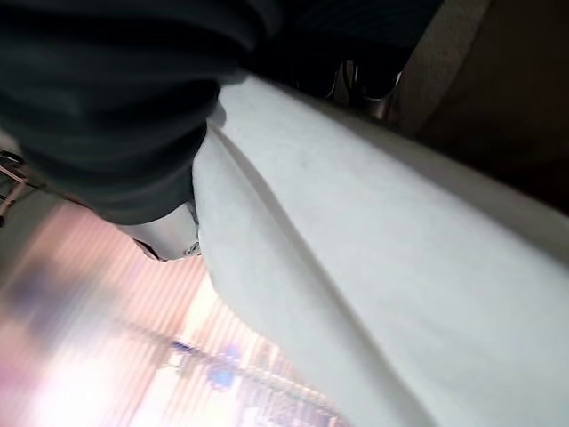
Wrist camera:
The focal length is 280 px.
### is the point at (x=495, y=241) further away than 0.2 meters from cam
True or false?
False.

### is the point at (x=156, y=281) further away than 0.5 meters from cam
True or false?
True.

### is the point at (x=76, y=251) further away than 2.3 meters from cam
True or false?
False.

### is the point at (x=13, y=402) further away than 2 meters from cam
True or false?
False.

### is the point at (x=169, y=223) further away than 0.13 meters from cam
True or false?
True.

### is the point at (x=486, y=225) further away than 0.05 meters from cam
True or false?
True.

